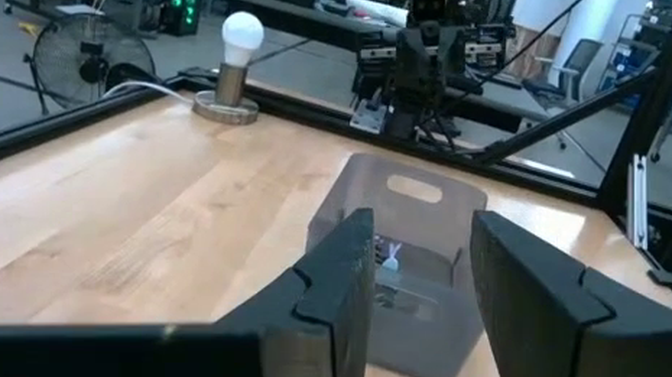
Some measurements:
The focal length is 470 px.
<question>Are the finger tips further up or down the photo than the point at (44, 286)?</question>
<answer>The finger tips are further up in the photo.</answer>
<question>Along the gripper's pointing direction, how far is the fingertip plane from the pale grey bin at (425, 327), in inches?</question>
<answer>The pale grey bin at (425, 327): 5.8 inches.</answer>
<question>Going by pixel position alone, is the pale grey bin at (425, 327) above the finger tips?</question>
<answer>No.</answer>
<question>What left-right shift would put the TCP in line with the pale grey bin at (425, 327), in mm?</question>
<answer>21 millimeters right.</answer>
